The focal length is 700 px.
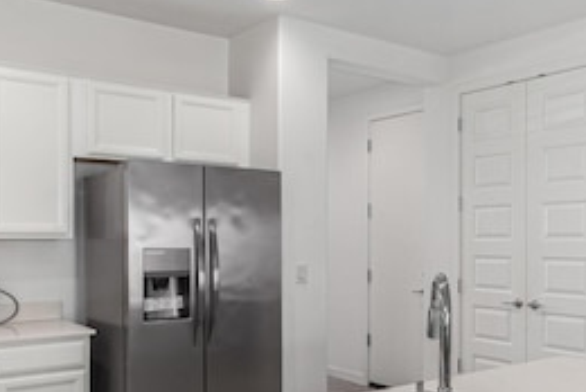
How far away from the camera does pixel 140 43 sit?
4.45 metres

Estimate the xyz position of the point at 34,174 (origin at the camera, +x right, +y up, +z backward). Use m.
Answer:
(-1.25, 0.10, -3.69)

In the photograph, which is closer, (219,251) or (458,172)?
(219,251)

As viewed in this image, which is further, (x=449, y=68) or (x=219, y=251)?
(x=449, y=68)

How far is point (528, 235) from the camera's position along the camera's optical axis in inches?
172

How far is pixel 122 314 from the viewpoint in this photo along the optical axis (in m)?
3.45

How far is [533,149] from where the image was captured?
172 inches

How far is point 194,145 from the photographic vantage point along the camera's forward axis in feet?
13.6

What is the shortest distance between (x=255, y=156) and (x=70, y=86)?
3.58ft

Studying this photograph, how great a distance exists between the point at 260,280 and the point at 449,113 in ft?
6.78

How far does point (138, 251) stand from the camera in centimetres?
346

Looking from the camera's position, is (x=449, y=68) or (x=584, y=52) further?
(x=449, y=68)

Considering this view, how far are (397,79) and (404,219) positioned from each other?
4.49 ft

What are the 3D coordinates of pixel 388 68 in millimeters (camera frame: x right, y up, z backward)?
(657, 847, -4722)

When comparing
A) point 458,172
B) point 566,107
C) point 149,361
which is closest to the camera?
point 149,361

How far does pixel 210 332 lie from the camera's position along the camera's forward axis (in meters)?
3.62

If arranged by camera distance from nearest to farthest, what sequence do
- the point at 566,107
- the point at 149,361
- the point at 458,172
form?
the point at 149,361 < the point at 566,107 < the point at 458,172

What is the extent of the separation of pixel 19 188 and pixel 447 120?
2856 mm

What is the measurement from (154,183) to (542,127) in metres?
2.40

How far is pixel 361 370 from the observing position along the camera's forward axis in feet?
20.2

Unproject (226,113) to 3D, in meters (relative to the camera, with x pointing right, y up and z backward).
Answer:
(-0.37, 0.48, -4.29)

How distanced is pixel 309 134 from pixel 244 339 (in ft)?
4.29

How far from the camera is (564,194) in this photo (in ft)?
13.6
